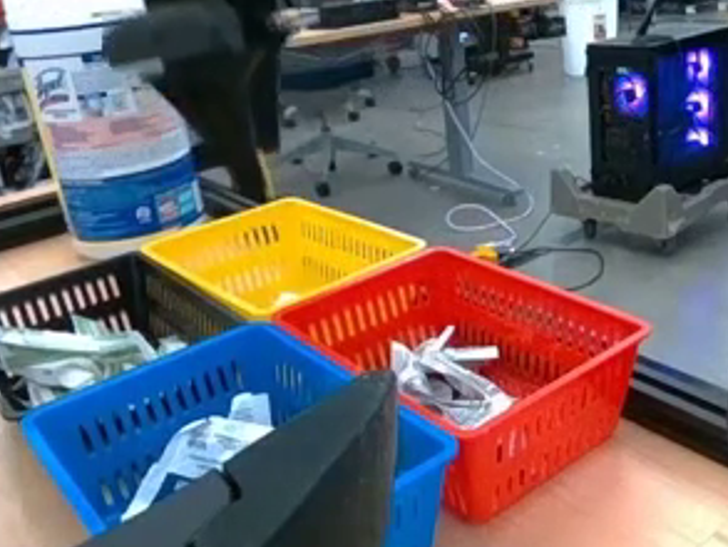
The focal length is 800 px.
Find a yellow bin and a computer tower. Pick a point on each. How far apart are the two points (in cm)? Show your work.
Yellow bin: at (284, 252), depth: about 57.5 cm
Computer tower: at (664, 78), depth: about 270.5 cm
Difference in the image plane: about 97.8 cm
Depth difference = 270.5 - 57.5 = 213.0 cm
Distance = sqrt(difference in the image plane^2 + depth difference^2) = sqrt(97.8^2 + 213.0^2) = 234.4 cm
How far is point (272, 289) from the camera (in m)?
0.568
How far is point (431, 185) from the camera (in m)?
3.743
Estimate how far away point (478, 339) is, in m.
0.448
